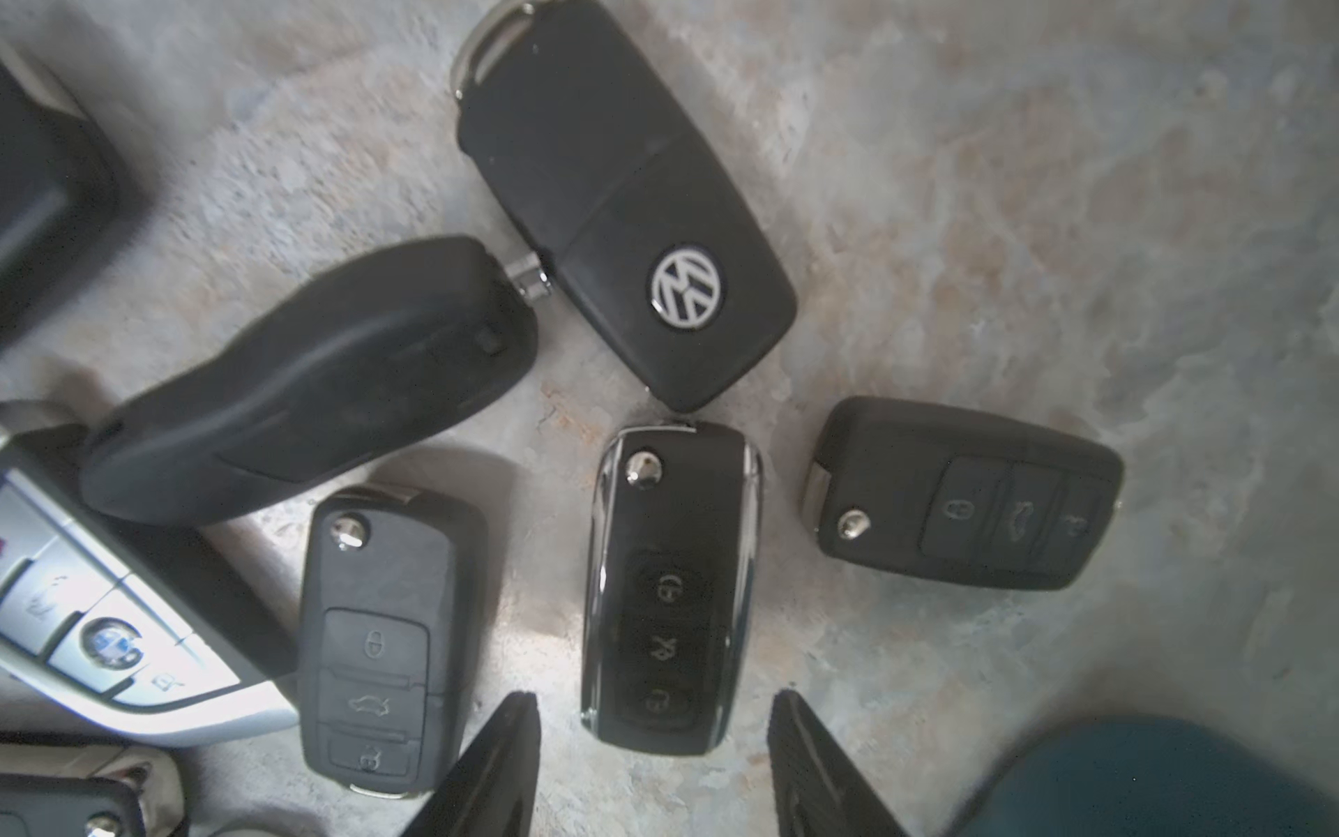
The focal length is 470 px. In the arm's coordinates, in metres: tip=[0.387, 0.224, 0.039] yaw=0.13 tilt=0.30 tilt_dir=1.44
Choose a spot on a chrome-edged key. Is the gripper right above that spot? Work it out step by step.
Chrome-edged key: pixel (669, 586)
Where the gripper would land: (650, 696)
Error right in the picture ≈ 0.003 m
Error up in the picture ≈ 0.024 m
Picture right, in the arm's axes = (cos(yaw), sin(yaw)) = (cos(0.13), sin(0.13)) = (0.992, 0.130)
Picture up, in the arm's axes = (-sin(yaw), cos(yaw)) = (-0.130, 0.992)
Move = error right × picture right + error up × picture up = 0.003 × (0.992, 0.130) + 0.024 × (-0.130, 0.992) = (0.000, 0.024) m
Target = tip + move = (0.387, 0.224) + (0.000, 0.024) = (0.387, 0.248) m
Distance to move = √(0.000² + 0.024²) = 0.024 m
Lined up (within 0.02 m)? 0.024 ≥ 0.02, so no
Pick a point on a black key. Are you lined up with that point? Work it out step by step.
Black key: pixel (381, 638)
Where the gripper would land: (650, 696)
Error right in the picture ≈ -0.055 m
Error up in the picture ≈ 0.013 m
Picture right, in the arm's axes = (cos(yaw), sin(yaw)) = (cos(0.13), sin(0.13)) = (0.992, 0.130)
Picture up, in the arm's axes = (-sin(yaw), cos(yaw)) = (-0.130, 0.992)
Move = error right × picture right + error up × picture up = -0.055 × (0.992, 0.130) + 0.013 × (-0.130, 0.992) = (-0.056, 0.006) m
Target = tip + move = (0.387, 0.224) + (-0.056, 0.006) = (0.331, 0.230) m
Distance to move = √((-0.056)² + 0.006²) = 0.056 m
Lined up (within 0.02 m)? 0.056 ≥ 0.02, so no
